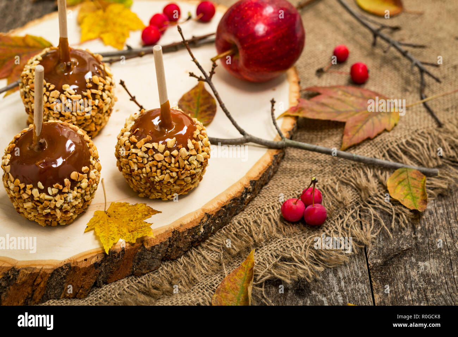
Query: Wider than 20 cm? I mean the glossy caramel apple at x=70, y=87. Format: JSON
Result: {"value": false}
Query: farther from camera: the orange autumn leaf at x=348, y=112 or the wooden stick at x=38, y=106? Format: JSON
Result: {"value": "orange autumn leaf"}
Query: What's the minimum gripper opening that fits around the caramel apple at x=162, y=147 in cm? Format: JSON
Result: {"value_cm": 7.1}
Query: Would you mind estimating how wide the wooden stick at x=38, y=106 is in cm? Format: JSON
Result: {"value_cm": 0.7}
